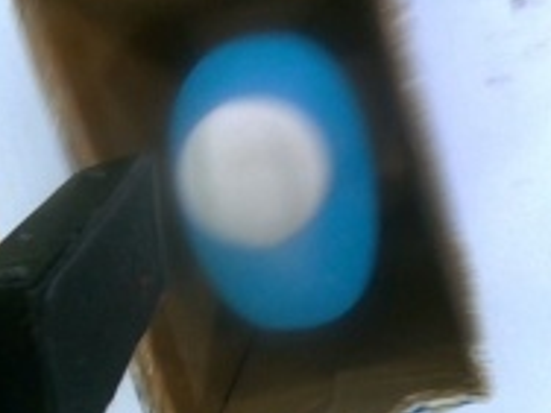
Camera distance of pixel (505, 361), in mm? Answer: about 341mm
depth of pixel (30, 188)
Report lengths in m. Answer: about 0.374m
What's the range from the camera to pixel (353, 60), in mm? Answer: about 326mm
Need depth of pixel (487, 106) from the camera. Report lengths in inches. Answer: about 12.6in
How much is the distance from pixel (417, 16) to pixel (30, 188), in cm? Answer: about 23.6cm
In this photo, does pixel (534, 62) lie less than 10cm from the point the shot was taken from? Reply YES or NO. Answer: NO
